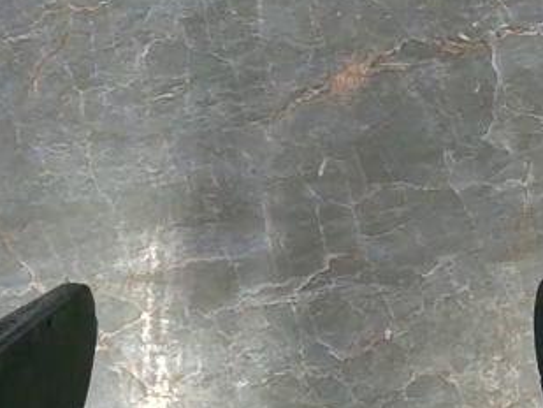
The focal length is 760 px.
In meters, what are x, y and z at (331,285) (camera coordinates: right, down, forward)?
(0.024, 0.033, 0.305)

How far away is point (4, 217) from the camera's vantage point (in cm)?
30.5

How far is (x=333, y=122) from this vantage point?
30.5cm

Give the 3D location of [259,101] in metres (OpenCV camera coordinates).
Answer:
(-0.004, -0.041, 0.305)

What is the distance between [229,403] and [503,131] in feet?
0.514

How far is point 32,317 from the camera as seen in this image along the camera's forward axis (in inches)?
4.97

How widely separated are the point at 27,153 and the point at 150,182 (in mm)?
49

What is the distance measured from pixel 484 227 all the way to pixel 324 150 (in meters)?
0.073

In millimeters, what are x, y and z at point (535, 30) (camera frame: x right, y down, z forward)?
(109, -71, 306)

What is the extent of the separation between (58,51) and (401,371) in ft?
0.613

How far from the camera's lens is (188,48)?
30.5 centimetres

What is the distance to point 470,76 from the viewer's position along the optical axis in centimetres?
30.6

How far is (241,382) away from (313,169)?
3.54 inches

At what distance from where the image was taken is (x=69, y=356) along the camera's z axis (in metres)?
0.136

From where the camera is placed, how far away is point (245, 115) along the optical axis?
305 mm

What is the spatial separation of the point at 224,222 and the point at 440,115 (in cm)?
9.8

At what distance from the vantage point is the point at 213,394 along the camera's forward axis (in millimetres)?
305

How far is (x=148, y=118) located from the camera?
0.305 meters
